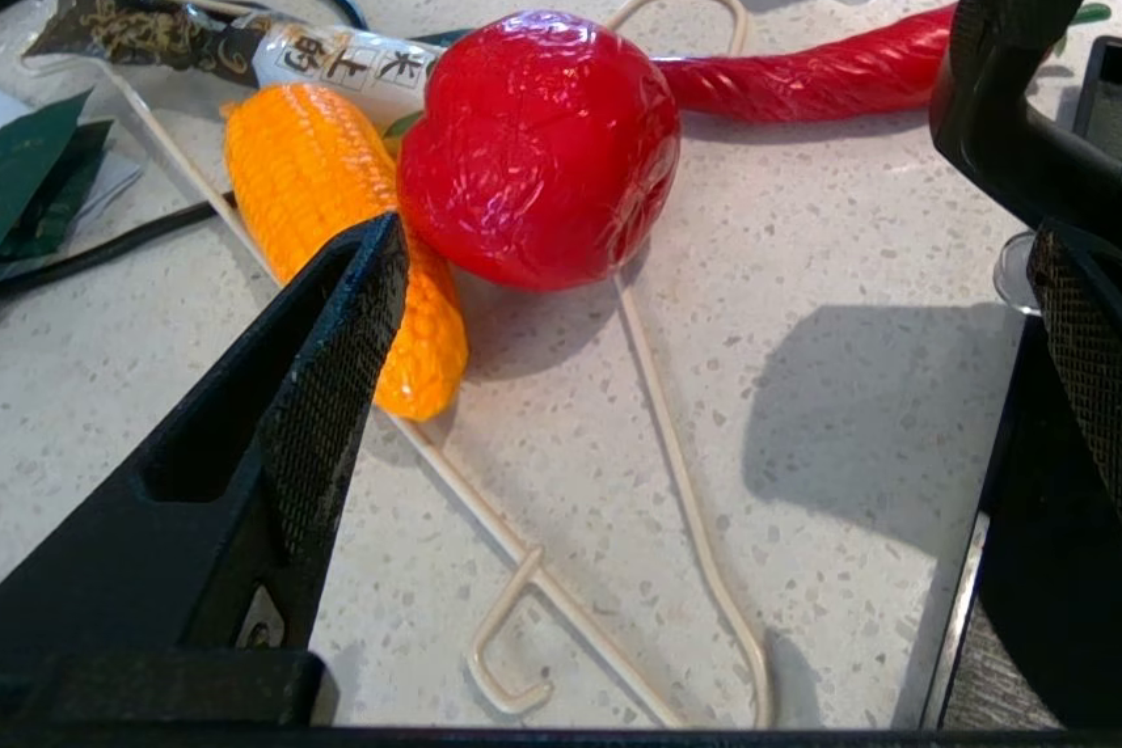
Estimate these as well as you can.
The depth of the red toy tomato is 21.0 centimetres.
The estimated width of the red toy tomato is 6.9 centimetres.
